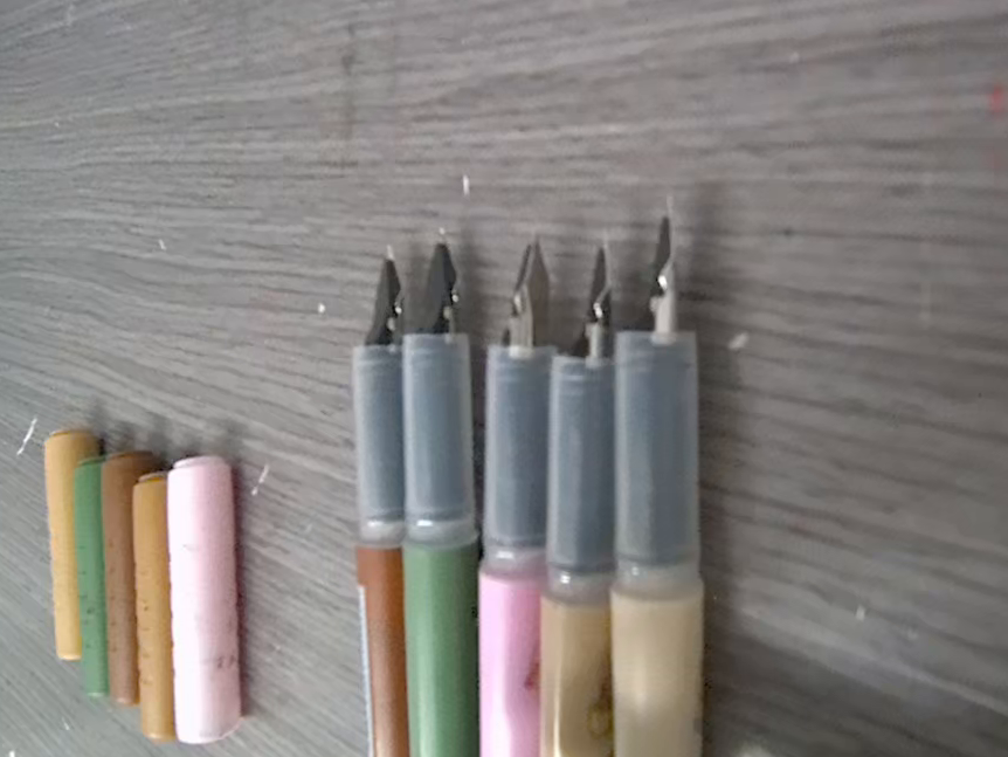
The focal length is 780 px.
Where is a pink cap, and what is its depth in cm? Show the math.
Pixel: (201, 483)
Edges: (198, 457), (210, 741)
Size in pixels = √((210 - 198)² + (741 - 457)²) = 284 px
True size ≈ 5.8 cm
Distance = focal length · true size / size in pixels = 780 · 5.8 / 284 = 15.9 cm
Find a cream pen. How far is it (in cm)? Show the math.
Pixel: (661, 585)
Edges: (613, 650), (702, 650)
Size in pixels = 702 - 613 = 89 px
True size ≈ 1.1 cm
Distance = focal length · true size / size in pixels = 780 · 1.1 / 89 = 9.6 cm
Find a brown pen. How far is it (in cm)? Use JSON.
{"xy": [380, 459], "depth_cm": 12.5}
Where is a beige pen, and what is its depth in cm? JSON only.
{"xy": [575, 600], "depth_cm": 10.1}
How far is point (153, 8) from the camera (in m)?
0.18
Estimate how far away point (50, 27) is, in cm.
21.8
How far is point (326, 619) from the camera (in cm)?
15.5
